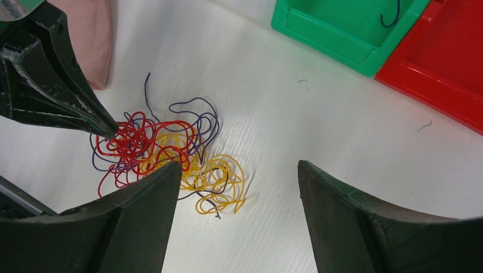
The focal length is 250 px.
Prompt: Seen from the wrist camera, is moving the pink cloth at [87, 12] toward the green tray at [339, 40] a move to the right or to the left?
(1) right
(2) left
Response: 1

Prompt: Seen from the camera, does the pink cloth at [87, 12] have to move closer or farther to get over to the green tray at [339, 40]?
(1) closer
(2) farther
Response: 1

